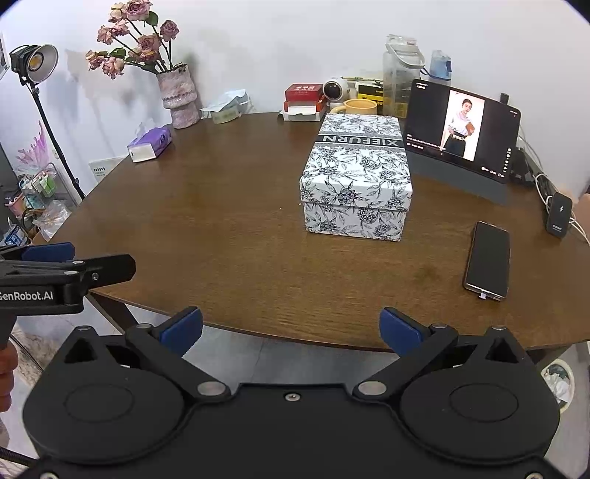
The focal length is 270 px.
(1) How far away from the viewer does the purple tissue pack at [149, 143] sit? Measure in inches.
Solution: Roughly 27.5 inches.
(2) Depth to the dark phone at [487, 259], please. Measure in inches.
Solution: Approximately 13.6 inches.
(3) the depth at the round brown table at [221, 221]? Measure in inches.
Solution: It's 19.3 inches away.
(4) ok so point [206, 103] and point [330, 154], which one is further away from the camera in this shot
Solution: The farther one is point [206, 103].
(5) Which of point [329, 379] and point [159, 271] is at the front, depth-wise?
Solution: The nearer one is point [159, 271].
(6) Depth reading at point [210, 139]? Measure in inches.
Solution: Looks like 30.7 inches.
